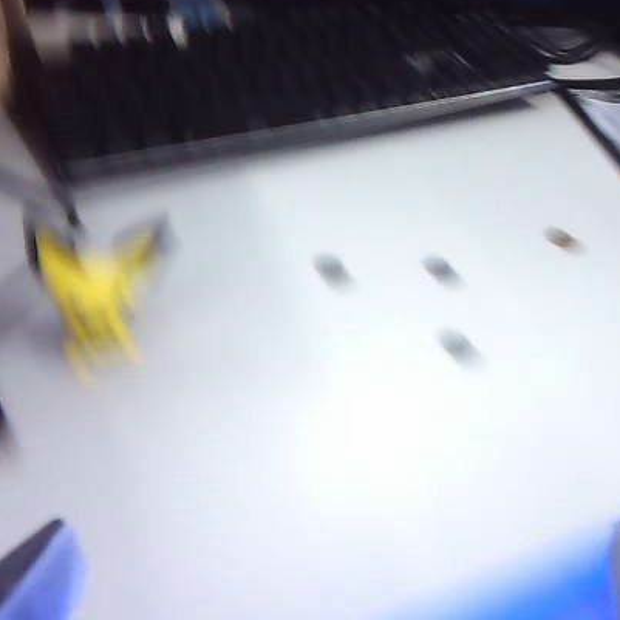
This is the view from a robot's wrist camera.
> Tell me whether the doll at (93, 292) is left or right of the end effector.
left
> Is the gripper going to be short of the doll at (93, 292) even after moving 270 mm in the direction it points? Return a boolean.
false
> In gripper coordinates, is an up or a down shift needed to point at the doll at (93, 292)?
down
